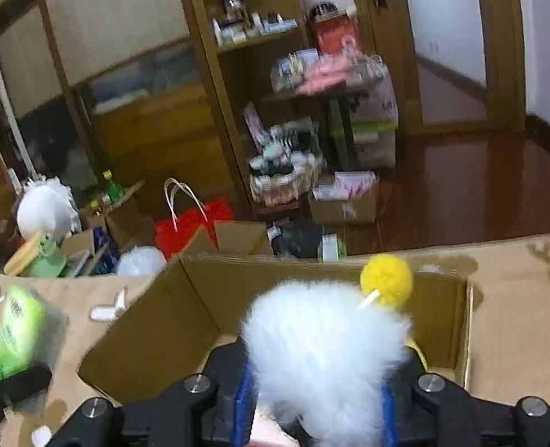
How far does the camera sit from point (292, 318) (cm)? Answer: It's about 9 cm away.
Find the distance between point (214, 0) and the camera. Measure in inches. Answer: Roughly 45 in from the viewpoint.
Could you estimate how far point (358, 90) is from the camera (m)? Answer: 1.05 m or so.
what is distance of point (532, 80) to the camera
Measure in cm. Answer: I'd estimate 145 cm.
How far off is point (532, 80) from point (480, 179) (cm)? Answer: 83 cm or so.
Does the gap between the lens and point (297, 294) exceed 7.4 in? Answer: No.
